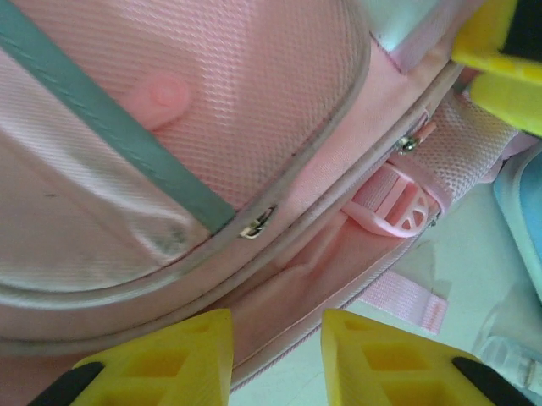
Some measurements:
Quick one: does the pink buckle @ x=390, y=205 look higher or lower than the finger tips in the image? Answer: higher
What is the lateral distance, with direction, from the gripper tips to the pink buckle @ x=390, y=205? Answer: right 51 millimeters
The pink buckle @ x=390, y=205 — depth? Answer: approx. 147 millimeters
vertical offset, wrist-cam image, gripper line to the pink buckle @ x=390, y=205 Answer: up 7 millimeters
